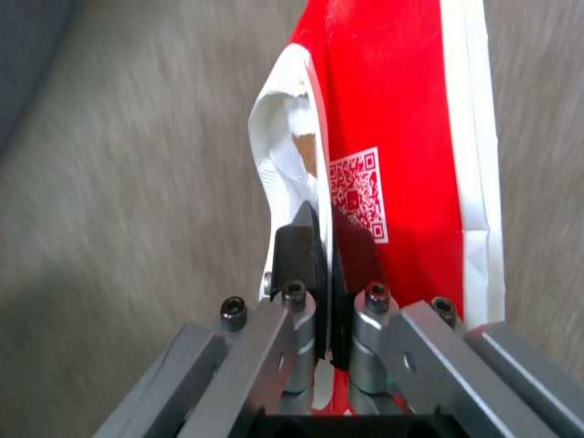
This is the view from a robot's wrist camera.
[request] What's the spatial distance between the point at [140, 70] and the point at [247, 281], in millimeters?
[reply] Around 245 mm
[request] does the point at [140, 70] sit further than 500 mm away from the lens
[reply] Nope
[request] Okay, the point at [247, 281] versus the point at [81, 230]: which one's closer to the camera?
[reply] The point at [247, 281]
[request] I want to know how far the point at [73, 34] is from the camera. Report lengths in millimeters.
[reply] Around 357 mm
[request] 200 mm — is the point at [514, 31] closer than that to the camera?
[reply] Nope
[request] Say the depth of the point at [56, 382]. Report lengths in millimeters.
[reply] Around 253 mm
[request] Depth reading at the point at [506, 24], in millimeters?
[reply] Around 267 mm
[request] how far is it the point at [506, 24] to the point at [73, 34]
Report lengths in millimeters.
[reply] Around 471 mm
